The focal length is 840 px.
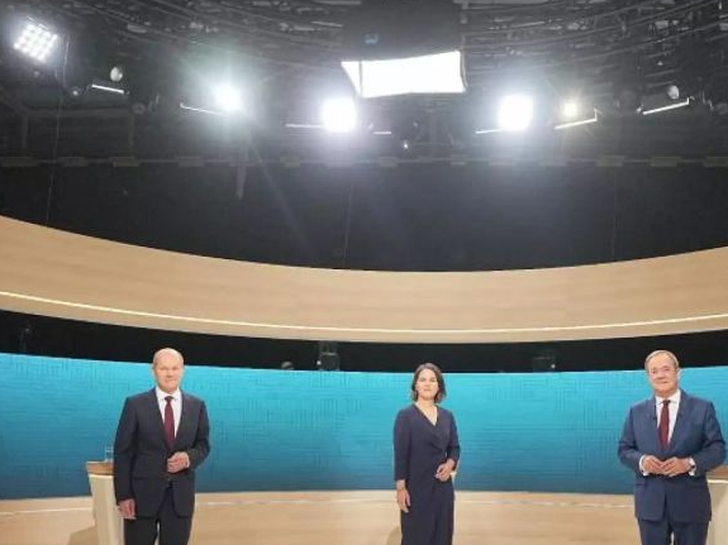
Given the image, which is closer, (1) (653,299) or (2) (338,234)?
(1) (653,299)

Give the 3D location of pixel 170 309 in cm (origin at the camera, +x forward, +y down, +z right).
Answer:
(714, 31, -161)

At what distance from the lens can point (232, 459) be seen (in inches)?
300

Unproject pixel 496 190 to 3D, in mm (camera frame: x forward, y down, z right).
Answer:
(9532, -941, 1521)

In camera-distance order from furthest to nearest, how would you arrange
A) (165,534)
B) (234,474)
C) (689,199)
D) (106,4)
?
(689,199), (234,474), (106,4), (165,534)

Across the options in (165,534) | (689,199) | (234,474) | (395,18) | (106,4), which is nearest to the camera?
(165,534)

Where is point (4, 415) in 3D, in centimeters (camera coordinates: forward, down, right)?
(677, 112, -281)

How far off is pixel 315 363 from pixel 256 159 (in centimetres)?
277

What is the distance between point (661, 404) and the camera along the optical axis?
3.48 meters

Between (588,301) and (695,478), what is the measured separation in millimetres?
3928

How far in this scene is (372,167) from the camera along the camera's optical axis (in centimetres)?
983

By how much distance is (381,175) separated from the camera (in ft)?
32.0

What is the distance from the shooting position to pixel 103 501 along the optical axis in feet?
15.3

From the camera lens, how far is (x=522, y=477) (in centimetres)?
751

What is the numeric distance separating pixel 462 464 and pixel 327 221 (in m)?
3.26

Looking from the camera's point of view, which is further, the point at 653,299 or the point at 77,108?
the point at 77,108

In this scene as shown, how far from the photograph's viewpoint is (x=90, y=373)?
23.8ft

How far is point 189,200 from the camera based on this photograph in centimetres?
954

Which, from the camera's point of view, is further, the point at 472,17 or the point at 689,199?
the point at 689,199

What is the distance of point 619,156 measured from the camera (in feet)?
30.5

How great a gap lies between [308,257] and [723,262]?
452 cm

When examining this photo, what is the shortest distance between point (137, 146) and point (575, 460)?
5.91 metres

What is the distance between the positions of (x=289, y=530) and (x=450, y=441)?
3066 mm
